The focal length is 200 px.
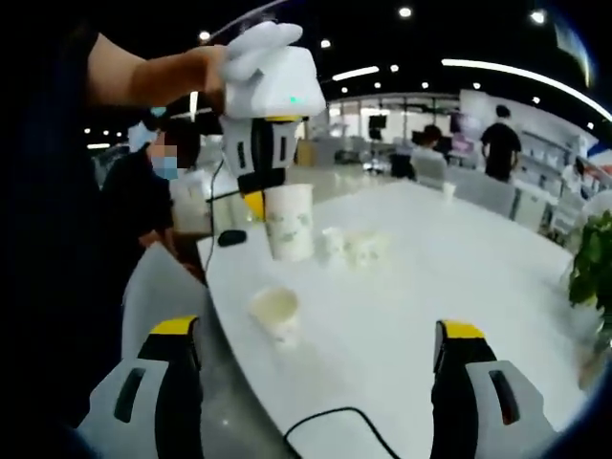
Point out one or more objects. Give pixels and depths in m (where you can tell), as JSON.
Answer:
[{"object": "plant", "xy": [589, 268]}, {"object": "black cable", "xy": [354, 409]}, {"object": "white table", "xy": [459, 277], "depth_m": 0.384}, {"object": "cup", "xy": [289, 222], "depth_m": 0.297}]

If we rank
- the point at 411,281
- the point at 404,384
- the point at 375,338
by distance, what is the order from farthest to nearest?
the point at 411,281
the point at 375,338
the point at 404,384

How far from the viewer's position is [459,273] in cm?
39.5

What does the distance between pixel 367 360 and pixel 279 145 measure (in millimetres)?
333

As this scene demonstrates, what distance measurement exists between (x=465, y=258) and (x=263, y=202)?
21.06 inches

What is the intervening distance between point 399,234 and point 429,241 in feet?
0.326

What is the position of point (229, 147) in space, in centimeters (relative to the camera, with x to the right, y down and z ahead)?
(-10.1, -10.3, 21.9)

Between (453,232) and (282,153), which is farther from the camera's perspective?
(453,232)

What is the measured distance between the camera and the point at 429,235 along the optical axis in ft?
1.852

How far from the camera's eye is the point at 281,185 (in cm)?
27.8

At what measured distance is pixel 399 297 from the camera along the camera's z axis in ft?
1.168

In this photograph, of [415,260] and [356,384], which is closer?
[356,384]

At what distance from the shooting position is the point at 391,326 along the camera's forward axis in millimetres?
300

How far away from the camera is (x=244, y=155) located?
0.773 ft

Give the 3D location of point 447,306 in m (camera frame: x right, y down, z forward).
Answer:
(0.268, 0.148, 0.318)

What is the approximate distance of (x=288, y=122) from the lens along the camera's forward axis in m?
0.239

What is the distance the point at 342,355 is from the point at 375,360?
2.01 inches

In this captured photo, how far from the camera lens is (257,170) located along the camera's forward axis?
25.9 centimetres
